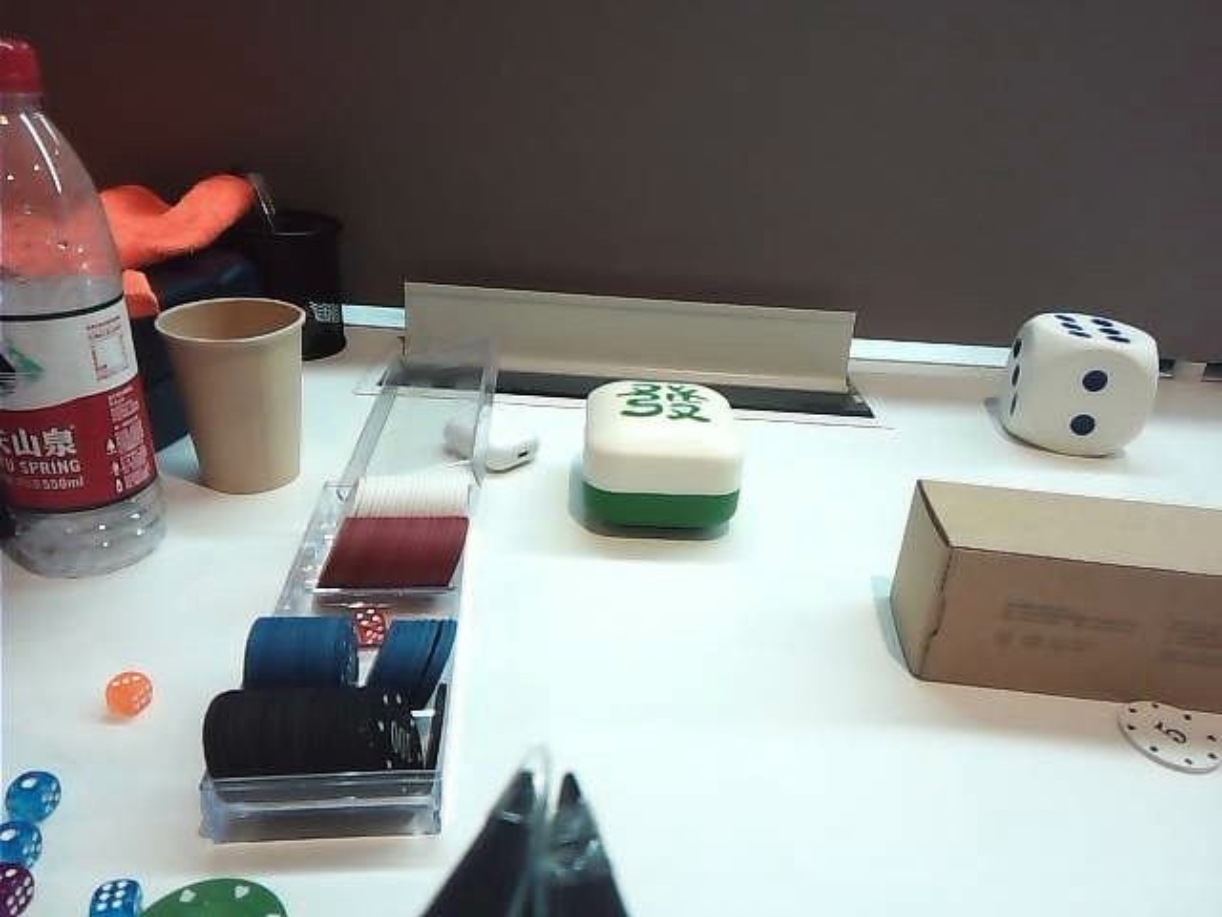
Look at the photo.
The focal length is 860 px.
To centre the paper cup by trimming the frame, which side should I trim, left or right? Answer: right
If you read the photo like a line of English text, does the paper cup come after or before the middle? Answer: before
